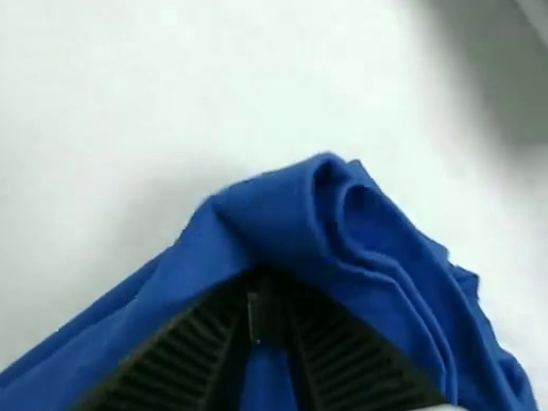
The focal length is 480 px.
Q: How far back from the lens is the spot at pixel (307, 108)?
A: Roughly 0.156 metres.
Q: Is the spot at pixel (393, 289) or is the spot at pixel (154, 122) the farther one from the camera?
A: The spot at pixel (154, 122).
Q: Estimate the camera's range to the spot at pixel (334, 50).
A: Roughly 0.155 metres.
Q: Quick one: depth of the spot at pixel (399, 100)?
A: Roughly 0.154 metres.
